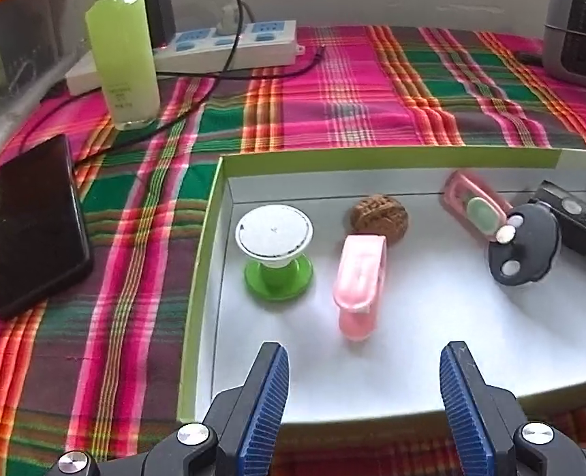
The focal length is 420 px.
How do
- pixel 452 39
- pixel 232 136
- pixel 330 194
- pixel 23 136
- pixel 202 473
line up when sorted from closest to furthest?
pixel 202 473 → pixel 330 194 → pixel 232 136 → pixel 23 136 → pixel 452 39

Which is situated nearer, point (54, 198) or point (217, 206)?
point (217, 206)

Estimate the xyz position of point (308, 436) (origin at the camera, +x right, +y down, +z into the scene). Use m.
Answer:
(0.003, 0.067, 0.132)

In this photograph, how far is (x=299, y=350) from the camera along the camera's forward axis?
0.179 meters

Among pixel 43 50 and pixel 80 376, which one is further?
pixel 43 50

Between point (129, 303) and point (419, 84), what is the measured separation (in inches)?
11.74

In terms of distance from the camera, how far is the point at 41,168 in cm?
27.9

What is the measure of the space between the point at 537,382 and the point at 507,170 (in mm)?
129

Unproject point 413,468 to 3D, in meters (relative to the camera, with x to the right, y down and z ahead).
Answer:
(0.043, 0.089, 0.139)

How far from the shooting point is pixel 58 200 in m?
0.253

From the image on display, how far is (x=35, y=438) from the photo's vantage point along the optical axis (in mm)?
156

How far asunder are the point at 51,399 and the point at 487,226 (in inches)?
9.37

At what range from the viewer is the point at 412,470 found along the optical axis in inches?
5.45

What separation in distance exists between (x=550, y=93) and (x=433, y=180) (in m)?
0.230

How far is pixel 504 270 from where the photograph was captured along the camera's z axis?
0.187 m

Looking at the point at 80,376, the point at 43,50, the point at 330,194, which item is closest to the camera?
the point at 80,376

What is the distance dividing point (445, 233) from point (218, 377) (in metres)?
0.139

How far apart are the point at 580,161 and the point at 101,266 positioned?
296 millimetres

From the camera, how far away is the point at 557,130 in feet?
0.932

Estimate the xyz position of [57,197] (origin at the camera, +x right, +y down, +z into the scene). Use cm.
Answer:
(-16.3, -2.8, 25.5)

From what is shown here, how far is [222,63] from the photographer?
15.05 inches

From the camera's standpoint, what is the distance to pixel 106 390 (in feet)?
0.569

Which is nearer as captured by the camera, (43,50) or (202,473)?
(202,473)
